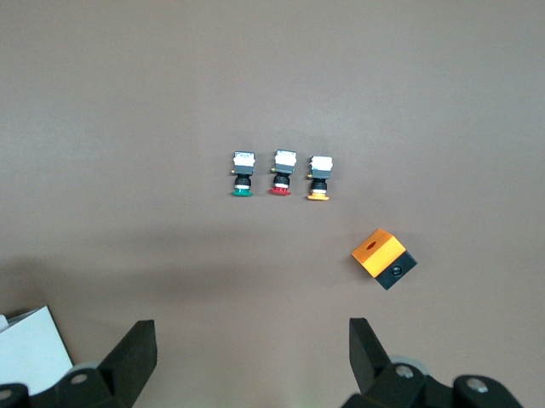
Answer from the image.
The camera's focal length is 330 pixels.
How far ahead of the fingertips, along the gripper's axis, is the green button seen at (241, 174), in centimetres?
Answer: 43.0 cm
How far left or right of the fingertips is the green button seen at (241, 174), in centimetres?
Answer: Left by 4.4 cm
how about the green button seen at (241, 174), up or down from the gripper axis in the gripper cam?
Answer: Up
